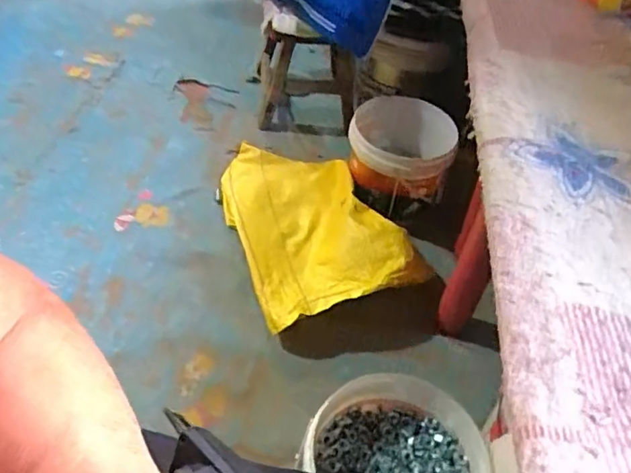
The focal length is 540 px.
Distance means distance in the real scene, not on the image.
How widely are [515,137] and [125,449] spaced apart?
0.426m

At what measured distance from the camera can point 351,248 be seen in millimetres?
919

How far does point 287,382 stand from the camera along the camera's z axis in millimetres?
872

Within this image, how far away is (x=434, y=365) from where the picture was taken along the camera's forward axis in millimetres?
924

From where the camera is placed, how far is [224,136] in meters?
1.274

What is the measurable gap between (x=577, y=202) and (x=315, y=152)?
859 mm

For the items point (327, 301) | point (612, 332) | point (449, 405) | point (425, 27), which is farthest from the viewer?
point (425, 27)

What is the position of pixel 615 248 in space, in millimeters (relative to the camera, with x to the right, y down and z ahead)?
(237, 10, 424)

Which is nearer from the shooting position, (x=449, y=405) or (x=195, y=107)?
(x=449, y=405)

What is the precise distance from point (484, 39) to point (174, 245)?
652 millimetres

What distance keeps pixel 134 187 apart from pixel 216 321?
39.6 centimetres

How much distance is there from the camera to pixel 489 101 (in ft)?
1.858

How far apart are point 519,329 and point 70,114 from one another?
3.818 feet

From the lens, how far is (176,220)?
3.539ft

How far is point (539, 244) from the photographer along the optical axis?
0.414m

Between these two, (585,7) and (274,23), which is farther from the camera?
(274,23)

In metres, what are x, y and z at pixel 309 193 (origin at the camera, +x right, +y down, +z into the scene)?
(-0.013, -0.085, 1.060)

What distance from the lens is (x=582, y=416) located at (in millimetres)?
313

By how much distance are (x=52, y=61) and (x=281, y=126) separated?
1.935ft

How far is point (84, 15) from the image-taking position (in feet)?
4.697

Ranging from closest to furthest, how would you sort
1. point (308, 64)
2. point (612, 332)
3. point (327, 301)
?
point (612, 332), point (327, 301), point (308, 64)

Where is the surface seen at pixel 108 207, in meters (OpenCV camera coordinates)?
(-0.418, -0.059, 1.087)
